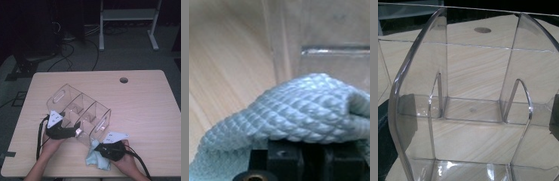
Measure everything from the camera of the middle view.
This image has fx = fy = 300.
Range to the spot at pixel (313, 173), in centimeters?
8.5 centimeters.
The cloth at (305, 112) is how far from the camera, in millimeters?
81 millimeters.
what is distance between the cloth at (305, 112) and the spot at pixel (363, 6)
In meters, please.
0.175 meters.
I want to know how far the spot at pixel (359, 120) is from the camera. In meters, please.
0.086 meters.
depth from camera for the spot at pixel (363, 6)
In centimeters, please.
23.1 centimeters.
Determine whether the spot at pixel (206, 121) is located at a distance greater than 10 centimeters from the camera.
Yes.
